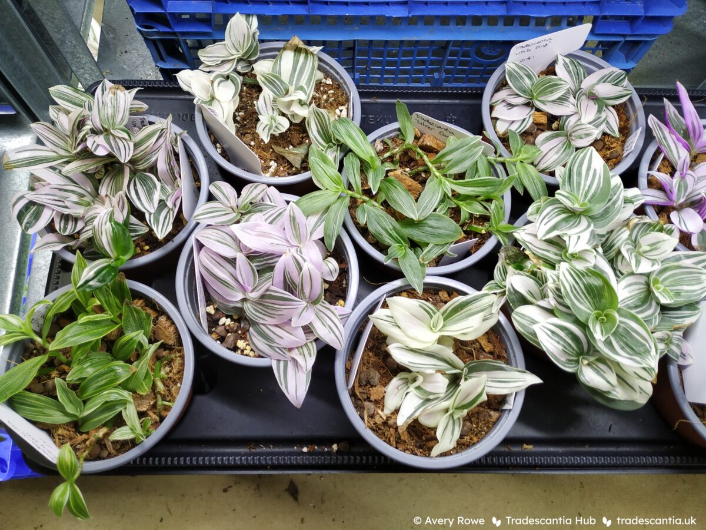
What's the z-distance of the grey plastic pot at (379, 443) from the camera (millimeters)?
407

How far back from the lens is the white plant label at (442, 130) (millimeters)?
481

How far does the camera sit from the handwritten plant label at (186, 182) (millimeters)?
449

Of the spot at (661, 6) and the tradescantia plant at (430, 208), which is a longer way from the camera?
spot at (661, 6)

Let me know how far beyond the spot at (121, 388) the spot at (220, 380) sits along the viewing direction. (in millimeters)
70

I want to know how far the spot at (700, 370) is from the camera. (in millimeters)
416

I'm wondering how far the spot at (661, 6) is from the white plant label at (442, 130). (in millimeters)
197

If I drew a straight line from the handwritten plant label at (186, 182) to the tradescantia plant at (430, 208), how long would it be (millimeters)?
166

